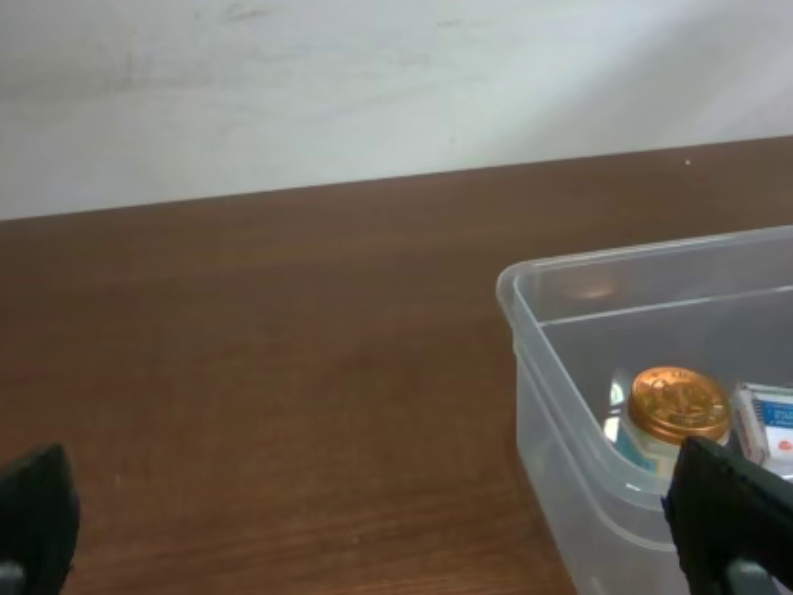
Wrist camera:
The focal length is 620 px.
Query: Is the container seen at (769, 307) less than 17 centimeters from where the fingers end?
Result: No
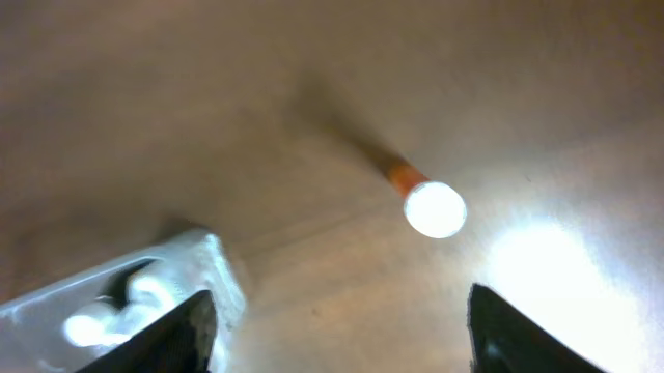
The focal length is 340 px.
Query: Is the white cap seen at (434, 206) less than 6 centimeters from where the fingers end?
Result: No
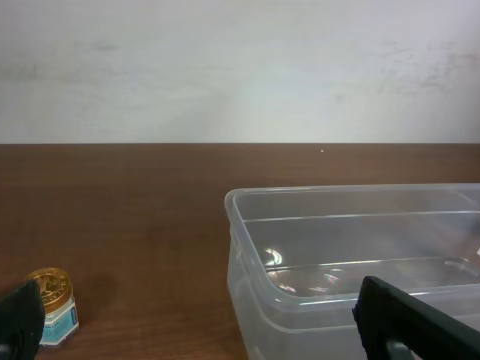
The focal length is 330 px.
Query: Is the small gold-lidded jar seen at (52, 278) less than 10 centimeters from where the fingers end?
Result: No
